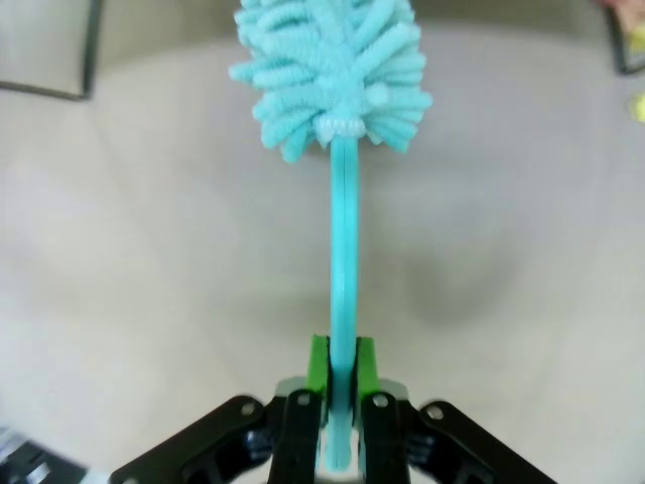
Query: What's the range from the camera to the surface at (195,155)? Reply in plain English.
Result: Maybe 228 mm.
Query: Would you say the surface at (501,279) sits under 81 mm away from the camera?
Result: No
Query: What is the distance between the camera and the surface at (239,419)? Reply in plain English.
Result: 92 mm from the camera.
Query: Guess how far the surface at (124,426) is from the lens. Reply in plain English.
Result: About 314 mm.
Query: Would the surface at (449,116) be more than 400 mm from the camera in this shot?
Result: No
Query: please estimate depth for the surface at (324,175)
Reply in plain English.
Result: It's 207 mm away.
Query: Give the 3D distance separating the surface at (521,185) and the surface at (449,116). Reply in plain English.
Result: Roughly 54 mm.
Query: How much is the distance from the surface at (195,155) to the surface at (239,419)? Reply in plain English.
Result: Close to 183 mm.
